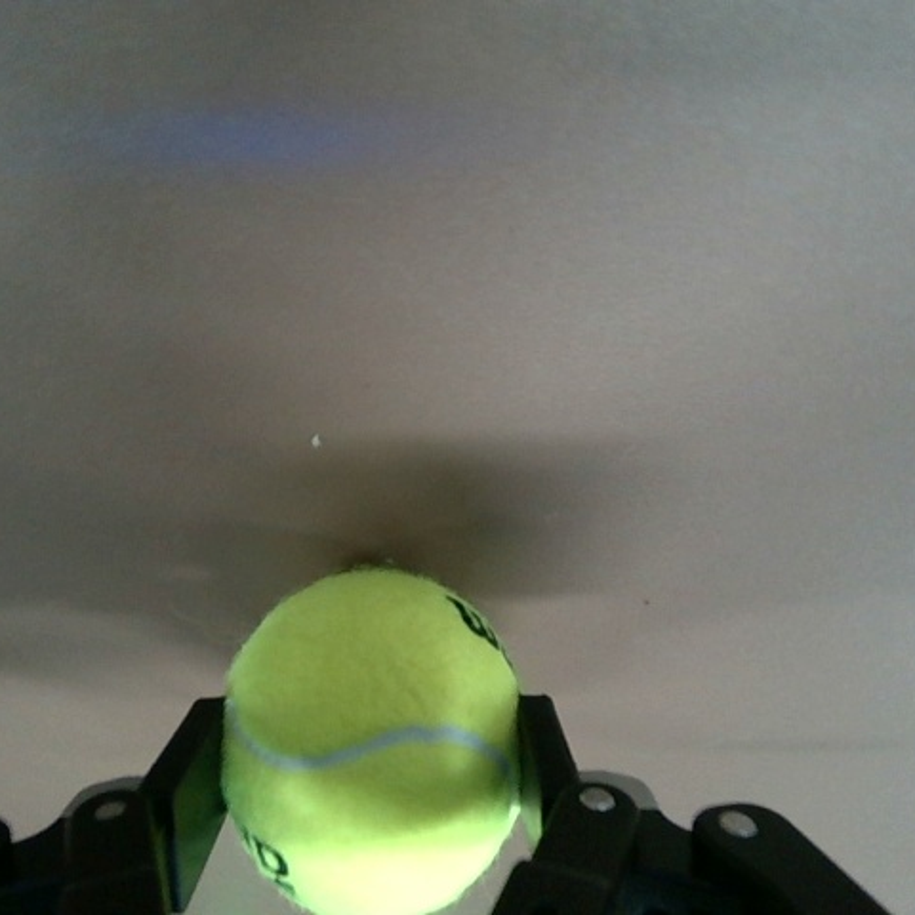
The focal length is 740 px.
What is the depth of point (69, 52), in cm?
10.1
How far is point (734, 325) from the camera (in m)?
0.130
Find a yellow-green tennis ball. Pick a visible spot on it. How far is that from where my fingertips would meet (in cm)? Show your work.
Where the fingertips would meet: at (373, 729), depth ~ 16.4 cm
Yellow-green tennis ball: at (372, 753), depth ~ 12.5 cm
Ahead = object depth - fingertip depth = 12.5 - 16.4 = -3.9 cm
Right of the fingertips ~ 0.2 cm
Down from the fingertips ~ -1.0 cm
Straight-line distance = sqrt(ahead**2 + right**2 + down**2) = sqrt((-3.9)**2 + 0.2**2 + (-1.0)**2) = 4.0 cm
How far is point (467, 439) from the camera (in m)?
0.145
